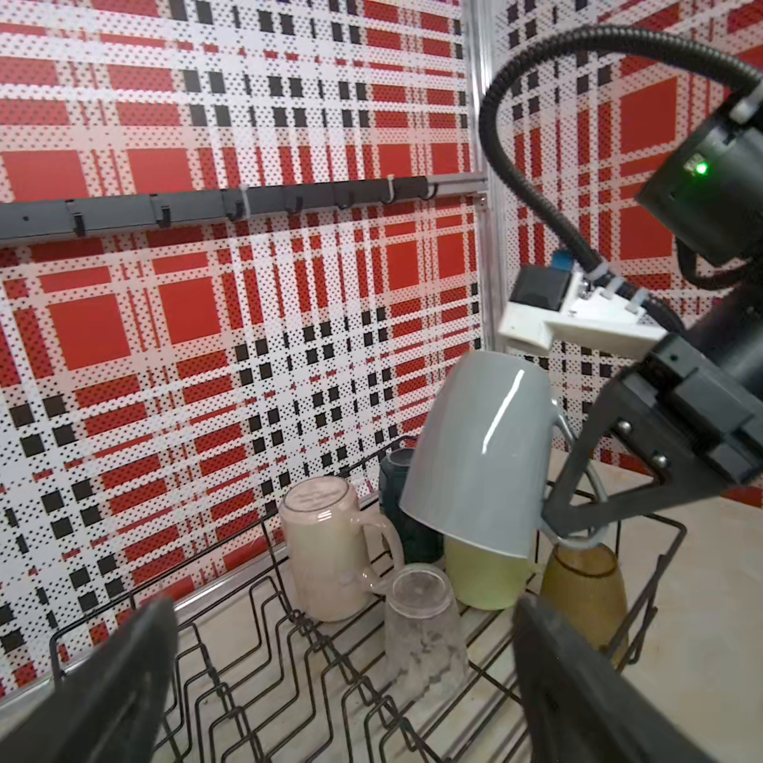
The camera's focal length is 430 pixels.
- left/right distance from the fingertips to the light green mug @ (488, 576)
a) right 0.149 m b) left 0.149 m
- a
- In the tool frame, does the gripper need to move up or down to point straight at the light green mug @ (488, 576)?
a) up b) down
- b
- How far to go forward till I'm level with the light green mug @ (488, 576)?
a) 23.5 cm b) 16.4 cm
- a
